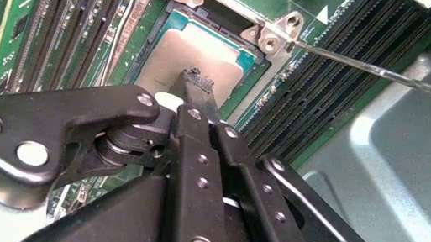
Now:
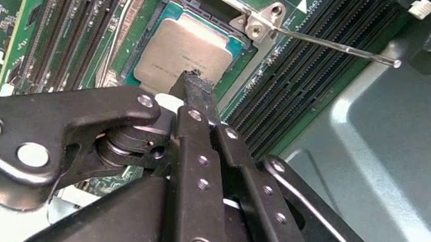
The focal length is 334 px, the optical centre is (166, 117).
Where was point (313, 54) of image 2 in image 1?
[333, 69]
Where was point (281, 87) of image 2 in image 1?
[296, 105]
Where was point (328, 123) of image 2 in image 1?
[347, 142]
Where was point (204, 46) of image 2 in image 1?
[212, 60]
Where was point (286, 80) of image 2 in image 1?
[301, 97]
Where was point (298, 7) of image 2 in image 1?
[318, 17]
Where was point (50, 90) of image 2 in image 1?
hidden
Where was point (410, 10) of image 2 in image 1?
out of view
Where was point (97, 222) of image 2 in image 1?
on the gripper
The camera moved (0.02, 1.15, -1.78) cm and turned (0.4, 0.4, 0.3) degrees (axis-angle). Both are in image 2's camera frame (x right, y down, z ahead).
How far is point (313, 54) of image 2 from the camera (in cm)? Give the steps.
Same point in image 1: (333, 69)
Lens distortion: small
With the camera's turn undone = (333, 69) rotated by (-0.4, -0.4, -0.3) degrees = (330, 71)
Parallax in x = 330 - 313 = 17 px
Pixels from centre = 330 - 166 = 164 px
Depth = (focal length × move right - pixels from centre × move ahead) / parallax = (334 × 0.02 - 164 × (-1.78)) / 17 = (6.68 - (-291.92)) / 17 = 298.6 / 17 = 17.6 cm
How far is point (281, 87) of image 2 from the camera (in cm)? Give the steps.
Same point in image 1: (296, 105)
Lens distortion: small
With the camera's turn undone = (296, 105) rotated by (-0.4, -0.4, -0.3) degrees = (293, 107)
Parallax in y = 107 - 87 = 20 px
Pixels from centre = 107 - 117 = -10 px
Depth = (focal length × move down - pixels from centre × move ahead) / parallax = (334 × 1.15 - (-10) × (-1.78)) / 20 = (384.1 - 17.8) / 20 = 366.3 / 20 = 18.3 cm
